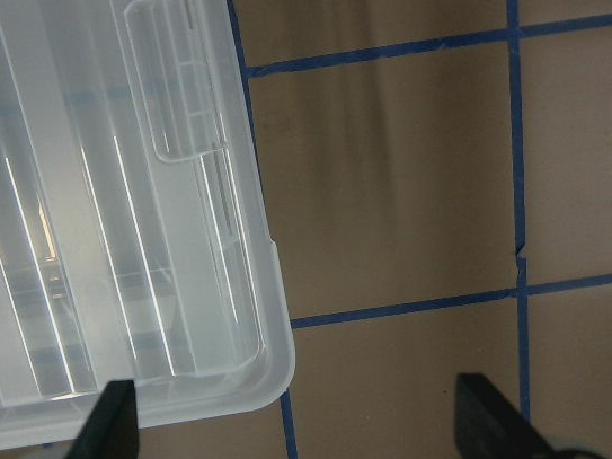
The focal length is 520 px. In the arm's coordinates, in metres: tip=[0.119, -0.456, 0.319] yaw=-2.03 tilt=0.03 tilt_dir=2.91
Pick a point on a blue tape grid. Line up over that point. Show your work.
Blue tape grid: pixel (513, 33)
Where the gripper would land: (272, 264)
Offset right in the picture ≈ 0.217 m
Offset up in the picture ≈ 0.152 m
Picture right, in the arm's axes = (cos(yaw), sin(yaw)) = (cos(-2.03), sin(-2.03)) = (-0.443, -0.896)
Picture up, in the arm's axes = (-sin(yaw), cos(yaw)) = (0.896, -0.443)
Move = offset right × picture right + offset up × picture up = 0.217 × (-0.443, -0.896) + 0.152 × (0.896, -0.443) = (0.040, -0.262) m
Target = tip + move = (0.119, -0.456) + (0.040, -0.262) = (0.159, -0.718) m
Distance to move = √(0.040² + (-0.262)²) = 0.265 m
Lined up to begin with (within 0.02 m)? 0.265 ≥ 0.02, so no
